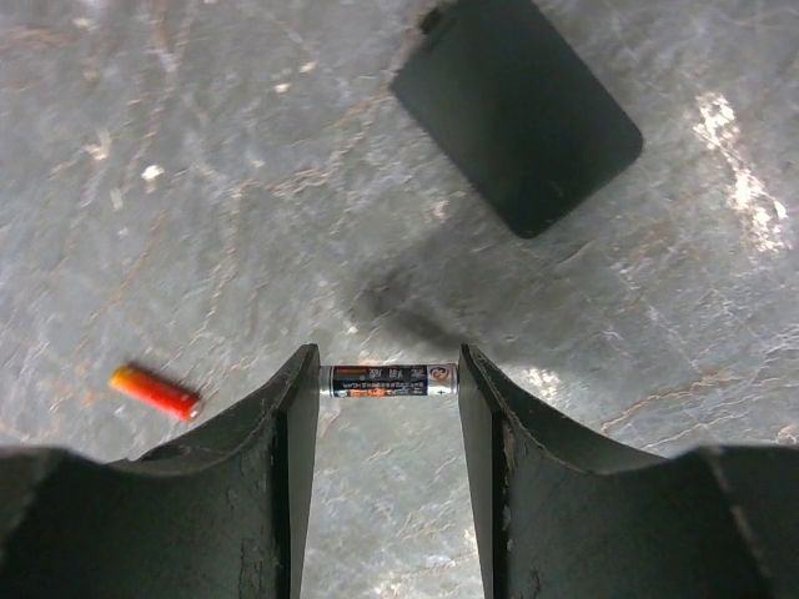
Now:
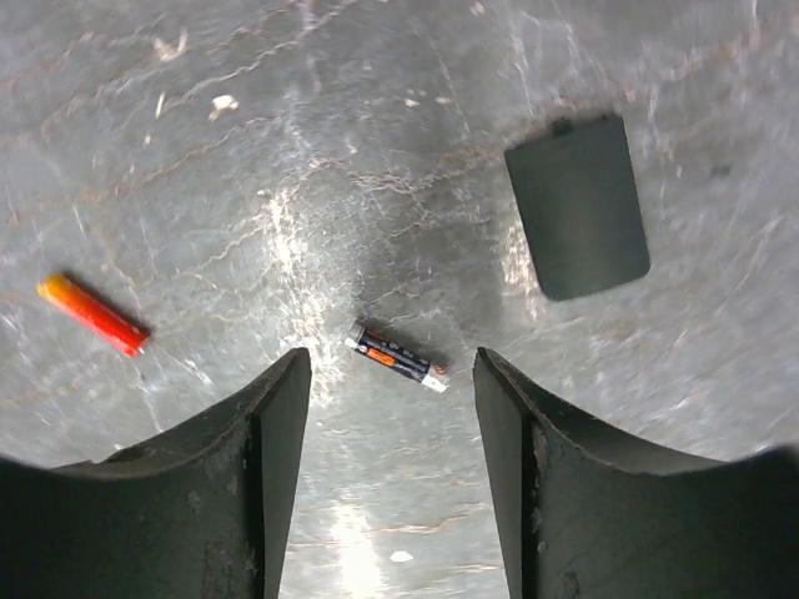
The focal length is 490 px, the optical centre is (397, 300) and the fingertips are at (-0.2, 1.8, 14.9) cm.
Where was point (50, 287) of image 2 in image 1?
[117, 378]
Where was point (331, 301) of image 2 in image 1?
[313, 321]
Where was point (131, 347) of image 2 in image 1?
[184, 412]
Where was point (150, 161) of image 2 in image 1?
[133, 249]
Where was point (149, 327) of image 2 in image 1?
[196, 392]
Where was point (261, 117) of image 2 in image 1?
[180, 172]
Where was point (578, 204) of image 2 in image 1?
[498, 99]
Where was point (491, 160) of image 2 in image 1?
[384, 104]
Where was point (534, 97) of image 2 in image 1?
[394, 5]
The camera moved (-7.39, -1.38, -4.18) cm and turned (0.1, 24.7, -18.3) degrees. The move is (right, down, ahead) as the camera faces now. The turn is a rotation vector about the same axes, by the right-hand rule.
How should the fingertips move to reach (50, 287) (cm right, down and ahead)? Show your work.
Same point in image 1: (117, 378)
Lens distortion: small
Corrected for the turn = (117, 378) rotated by (-0.1, -24.7, 18.3) degrees = (-305, 235)
Disparity in x = -305 - 50 = -355 px
Pixels from centre = -305 - 397 = -702 px
Depth = (focal length * move right - pixels from centre * move ahead) / disparity = (490 * (-7.39) - (-702) * (-4.18)) / (-355) = (-3621.1 - 2934.36) / (-355) = -6555.46 / (-355) = 18.5 cm
Right of the camera ≈ -13.3 cm
Down from the camera ≈ -0.5 cm
From the fingertips = (right, down, depth) - fingertips = (-13.3, -0.5, 18.5) - (-0.2, 1.8, 14.9) = (-13.1, -2.3, 3.6) cm
Between the fingers? no
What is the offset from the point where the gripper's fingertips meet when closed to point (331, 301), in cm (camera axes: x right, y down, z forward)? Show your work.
Same point in image 1: (313, 321)
Lens distortion: small
Corrected for the turn = (313, 321) rotated by (-0.1, -24.7, 18.3) degrees = (62, 255)
Disparity in x = 62 - 331 = -269 px
Pixels from centre = 62 - 397 = -335 px
Depth = (focal length * move right - pixels from centre * move ahead) / disparity = (490 * (-7.39) - (-335) * (-4.18)) / (-269) = (-3621.1 - 1400.3) / (-269) = -5021.4 / (-269) = 18.7 cm
Right of the camera = (x - centre x) * depth / focal length = (331 - 397) * 18.7 / 490 = -2.5 cm
Down from the camera = (y - centre y) * depth / focal length = (301 - 300) * 18.7 / 490 = 0.0 cm
From the fingertips = (right, down, depth) - fingertips = (-2.5, 0.0, 18.7) - (-0.2, 1.8, 14.9) = (-2.3, -1.8, 3.8) cm
Between the fingers? no
